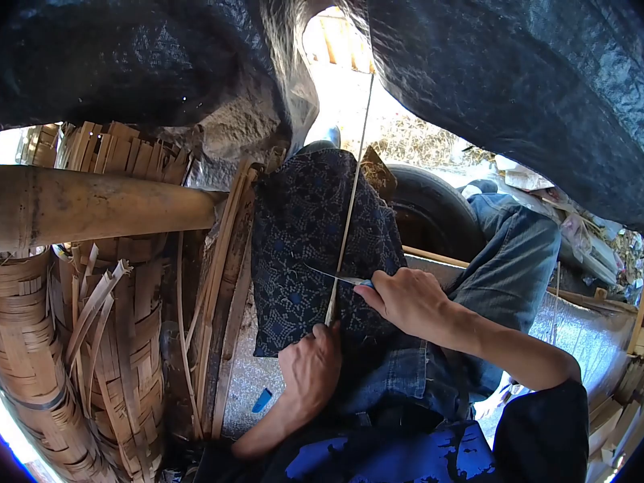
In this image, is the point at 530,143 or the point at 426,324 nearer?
the point at 426,324

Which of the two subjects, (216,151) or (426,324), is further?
(216,151)

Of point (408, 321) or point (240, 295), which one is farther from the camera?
point (240, 295)

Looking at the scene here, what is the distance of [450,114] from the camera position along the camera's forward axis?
1.432 feet

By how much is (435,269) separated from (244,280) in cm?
38.8

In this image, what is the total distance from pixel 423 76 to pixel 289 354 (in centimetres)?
51.9

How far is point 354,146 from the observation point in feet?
3.035

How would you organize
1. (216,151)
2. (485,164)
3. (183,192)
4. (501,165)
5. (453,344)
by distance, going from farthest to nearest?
(485,164) → (501,165) → (216,151) → (183,192) → (453,344)

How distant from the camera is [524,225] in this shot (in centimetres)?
40.1

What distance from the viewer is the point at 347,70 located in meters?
1.025

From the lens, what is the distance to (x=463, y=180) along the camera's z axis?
90.8cm

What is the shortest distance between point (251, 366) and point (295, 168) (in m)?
0.456

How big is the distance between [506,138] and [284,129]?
50.2 cm

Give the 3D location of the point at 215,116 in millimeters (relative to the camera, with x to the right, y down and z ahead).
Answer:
(-287, -333, 561)

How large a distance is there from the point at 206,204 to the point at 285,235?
0.173 meters

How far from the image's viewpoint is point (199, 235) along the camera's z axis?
551 millimetres

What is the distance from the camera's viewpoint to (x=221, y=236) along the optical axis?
1.581 feet

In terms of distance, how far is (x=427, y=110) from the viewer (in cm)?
46.9

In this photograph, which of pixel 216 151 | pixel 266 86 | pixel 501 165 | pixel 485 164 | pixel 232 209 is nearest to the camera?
pixel 266 86

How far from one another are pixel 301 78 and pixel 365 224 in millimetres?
449

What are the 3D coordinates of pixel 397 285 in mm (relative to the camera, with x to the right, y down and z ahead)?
(93, 54, 293)

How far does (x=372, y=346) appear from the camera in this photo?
328mm

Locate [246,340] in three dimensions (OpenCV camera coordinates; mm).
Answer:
(-172, 227, 516)
